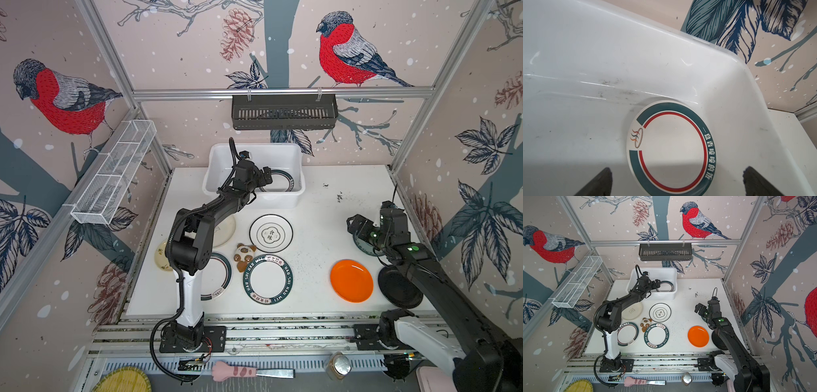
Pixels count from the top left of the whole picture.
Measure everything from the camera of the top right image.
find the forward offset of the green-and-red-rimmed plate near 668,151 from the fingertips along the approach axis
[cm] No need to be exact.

12 cm.

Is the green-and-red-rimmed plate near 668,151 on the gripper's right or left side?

Left.

